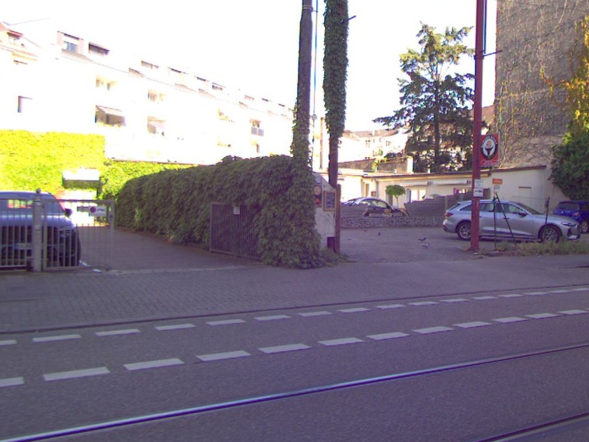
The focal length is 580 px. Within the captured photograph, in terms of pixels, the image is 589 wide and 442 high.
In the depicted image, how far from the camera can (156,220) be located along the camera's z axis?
21945mm

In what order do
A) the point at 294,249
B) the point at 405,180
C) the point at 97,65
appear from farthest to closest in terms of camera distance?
the point at 97,65 → the point at 405,180 → the point at 294,249

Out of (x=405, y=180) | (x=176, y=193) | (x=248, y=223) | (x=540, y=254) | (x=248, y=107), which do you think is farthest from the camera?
(x=248, y=107)

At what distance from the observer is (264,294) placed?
9665 millimetres

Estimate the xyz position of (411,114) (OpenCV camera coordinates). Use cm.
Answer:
(1152, -1007, 5557)

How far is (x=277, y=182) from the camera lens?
12972 mm

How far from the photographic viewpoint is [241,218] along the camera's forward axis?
1475 cm

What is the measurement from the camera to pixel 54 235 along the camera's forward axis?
1165 centimetres

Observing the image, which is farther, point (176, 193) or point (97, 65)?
point (97, 65)

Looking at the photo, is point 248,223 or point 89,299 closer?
point 89,299

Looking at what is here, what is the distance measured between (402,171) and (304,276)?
89.2 feet

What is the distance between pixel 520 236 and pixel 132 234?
45.0 ft

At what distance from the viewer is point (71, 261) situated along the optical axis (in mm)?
12244

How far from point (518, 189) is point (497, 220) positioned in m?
13.3

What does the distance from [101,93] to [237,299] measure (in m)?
52.4

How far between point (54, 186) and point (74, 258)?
25063 mm

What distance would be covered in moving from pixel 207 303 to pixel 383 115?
4814 cm

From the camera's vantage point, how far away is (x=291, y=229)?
12821 millimetres

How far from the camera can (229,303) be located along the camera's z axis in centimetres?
901

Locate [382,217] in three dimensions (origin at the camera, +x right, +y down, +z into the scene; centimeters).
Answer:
(428, -14, 2764)

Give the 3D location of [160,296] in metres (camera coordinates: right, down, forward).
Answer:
(-2.08, 1.12, 9.21)

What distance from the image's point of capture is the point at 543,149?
32512 millimetres

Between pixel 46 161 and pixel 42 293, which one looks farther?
pixel 46 161
